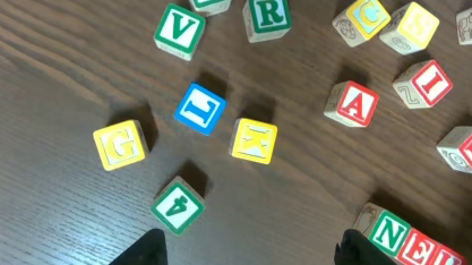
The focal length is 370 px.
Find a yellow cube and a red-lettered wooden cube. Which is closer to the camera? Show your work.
Yellow cube: at (122, 146), depth ≈ 26.4 cm
Red-lettered wooden cube: at (351, 104), depth ≈ 29.3 cm
Compare the depths: 26.4 < 29.3
Closer: yellow cube
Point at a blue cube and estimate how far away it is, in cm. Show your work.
Position in the image: (203, 107)
Edges: (183, 100), (219, 119)
Size in pixels = √((219 - 183)² + (119 - 100)²) = 41 px
True size ≈ 3.0 cm
Distance from the camera = focal length × true size / size in pixels = 370 × 3.0 / 41 = 27.1 cm
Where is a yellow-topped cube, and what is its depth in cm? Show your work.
Position in the image: (406, 35)
Edges: (396, 50), (424, 8)
Size in pixels = √((424 - 396)² + (50 - 8)²) = 50 px
True size ≈ 4.0 cm
Distance from the camera = focal length × true size / size in pixels = 370 × 4.0 / 50 = 29.6 cm
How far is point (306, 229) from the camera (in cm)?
31.7
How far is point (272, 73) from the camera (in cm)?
31.3
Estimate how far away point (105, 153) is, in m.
0.262
